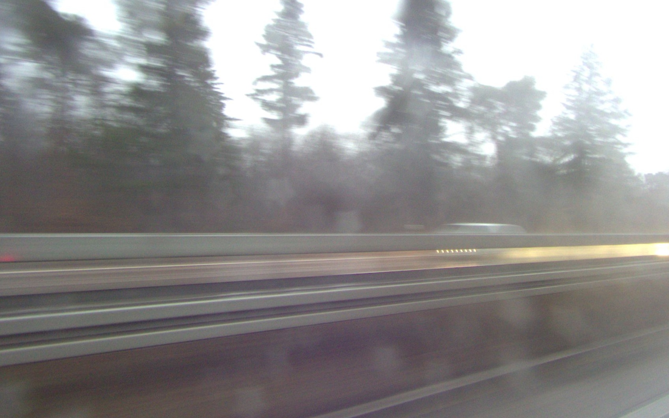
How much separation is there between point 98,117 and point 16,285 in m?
24.8

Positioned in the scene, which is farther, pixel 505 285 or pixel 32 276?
pixel 505 285

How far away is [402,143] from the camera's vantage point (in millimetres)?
36534

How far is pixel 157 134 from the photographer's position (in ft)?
87.9

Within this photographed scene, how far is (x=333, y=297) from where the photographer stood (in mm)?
3703

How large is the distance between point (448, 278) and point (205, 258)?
2.84 metres

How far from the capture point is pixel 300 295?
3.54 metres

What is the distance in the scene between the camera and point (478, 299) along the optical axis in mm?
4716

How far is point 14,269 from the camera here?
2.72 metres

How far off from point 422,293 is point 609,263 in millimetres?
4236

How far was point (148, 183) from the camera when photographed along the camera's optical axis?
2510 cm

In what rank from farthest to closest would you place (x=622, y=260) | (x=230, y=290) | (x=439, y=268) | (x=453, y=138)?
(x=453, y=138), (x=622, y=260), (x=439, y=268), (x=230, y=290)

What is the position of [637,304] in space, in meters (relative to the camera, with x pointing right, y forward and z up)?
(4.55, 5.76, -1.38)

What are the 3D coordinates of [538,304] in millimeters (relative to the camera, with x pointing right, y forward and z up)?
(2562, 4831, -1152)

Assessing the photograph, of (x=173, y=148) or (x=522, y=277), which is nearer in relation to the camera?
(x=522, y=277)

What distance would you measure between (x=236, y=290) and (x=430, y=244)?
2.31m

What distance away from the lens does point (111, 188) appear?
2455 centimetres

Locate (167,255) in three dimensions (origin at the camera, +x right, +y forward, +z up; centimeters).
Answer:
(-136, 317, -36)

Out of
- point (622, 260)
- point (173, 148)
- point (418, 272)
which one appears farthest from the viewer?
point (173, 148)

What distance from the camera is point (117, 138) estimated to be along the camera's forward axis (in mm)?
23425

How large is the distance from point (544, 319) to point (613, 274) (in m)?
2.96

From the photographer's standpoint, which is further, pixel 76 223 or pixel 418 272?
pixel 418 272

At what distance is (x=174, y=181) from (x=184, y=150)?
10.5 feet
